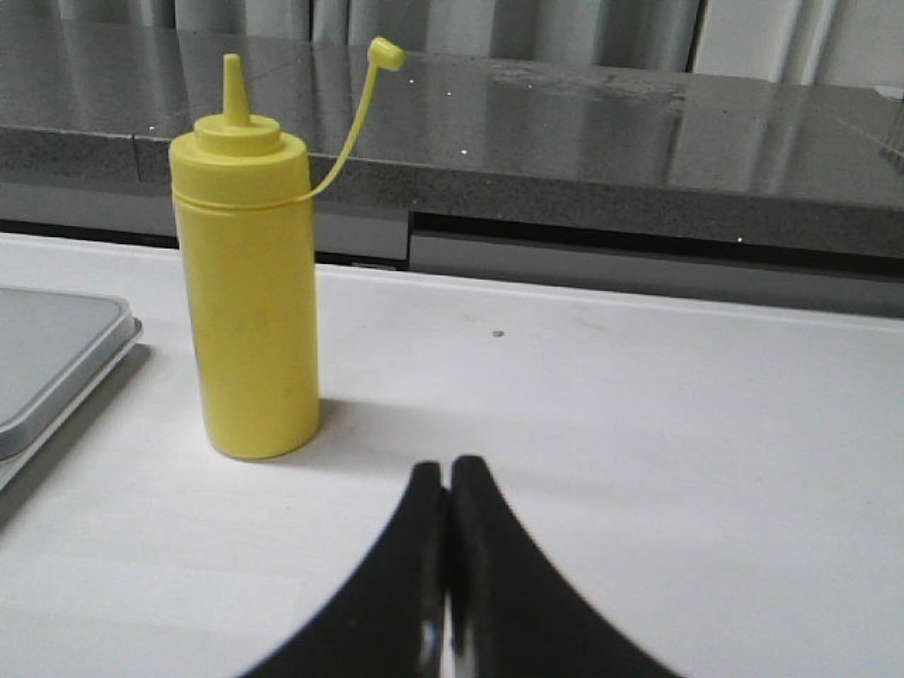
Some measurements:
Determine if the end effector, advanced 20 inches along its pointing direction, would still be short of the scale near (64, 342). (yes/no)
no
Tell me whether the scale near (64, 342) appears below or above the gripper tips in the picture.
above
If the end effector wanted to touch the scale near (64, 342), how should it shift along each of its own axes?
221 millimeters to the left, 78 millimeters down, 266 millimeters forward
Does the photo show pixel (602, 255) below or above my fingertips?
above
